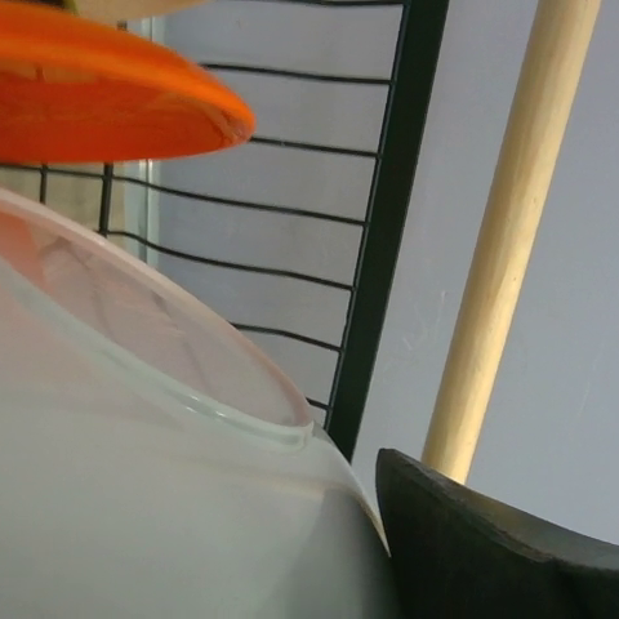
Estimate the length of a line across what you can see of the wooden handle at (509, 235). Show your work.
Physical size ≈ 1.9 cm
Opposite edges: (481, 228), (533, 242)
Size in the image = √((533 - 481)² + (242 - 228)²) = 54 px
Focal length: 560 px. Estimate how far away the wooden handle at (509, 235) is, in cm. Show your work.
Depth = focal length × physical size / size in the image = 560 × 1.9 / 54 = 19.7 cm
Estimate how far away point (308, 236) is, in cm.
32.2
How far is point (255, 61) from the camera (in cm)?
30.9
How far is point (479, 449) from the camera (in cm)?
30.2
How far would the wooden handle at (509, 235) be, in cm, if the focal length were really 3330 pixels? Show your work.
Depth = focal length × physical size / size in the image = 3330 × 1.9 / 54 = 117.2 cm
